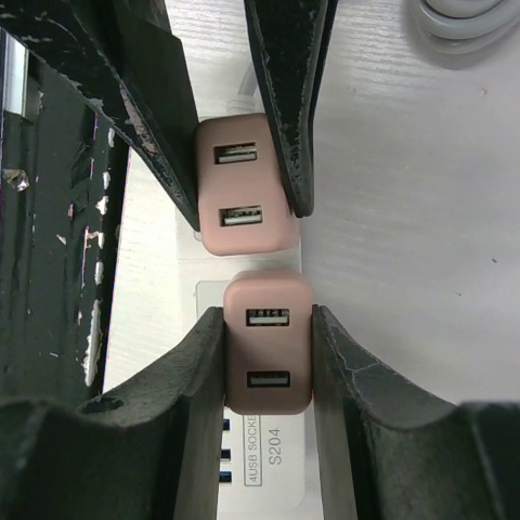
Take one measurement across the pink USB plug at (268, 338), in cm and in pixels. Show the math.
True size ≈ 4.1 cm
Endpoints: (268, 271), (268, 414)
Size in pixels = 414 - 271 = 143 px
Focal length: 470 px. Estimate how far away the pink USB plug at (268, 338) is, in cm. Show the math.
Distance = focal length × true size / size in pixels = 470 × 4.1 / 143 = 13.5 cm
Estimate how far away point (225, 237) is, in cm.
13.5
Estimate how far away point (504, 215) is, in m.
0.197
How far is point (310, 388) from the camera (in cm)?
13.5
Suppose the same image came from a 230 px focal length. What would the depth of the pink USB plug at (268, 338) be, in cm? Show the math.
Distance = focal length × true size / size in pixels = 230 × 4.1 / 143 = 6.6 cm
